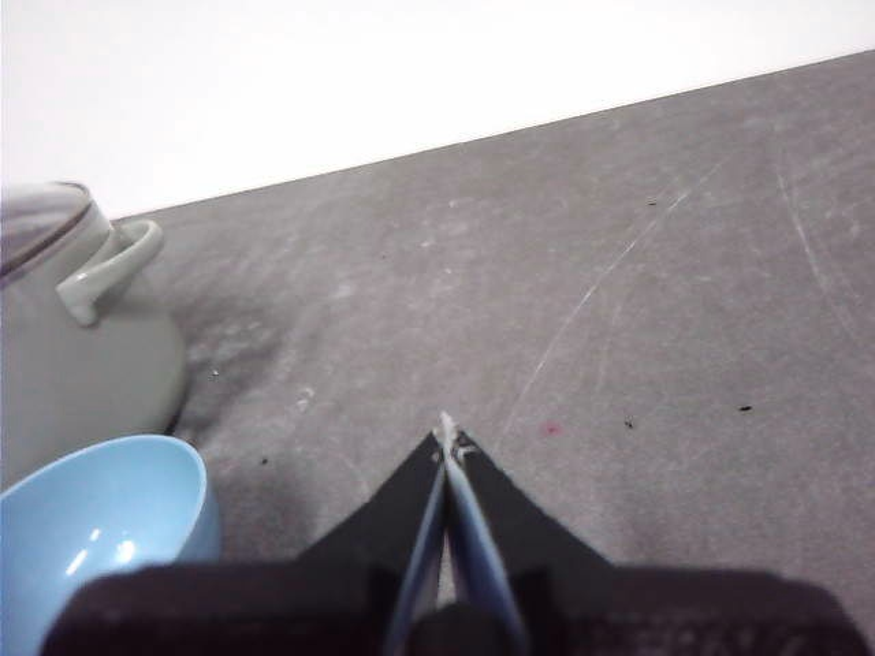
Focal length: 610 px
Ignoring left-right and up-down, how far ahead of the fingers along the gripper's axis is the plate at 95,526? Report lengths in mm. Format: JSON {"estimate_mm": 121}
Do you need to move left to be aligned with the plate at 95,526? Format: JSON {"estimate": true}
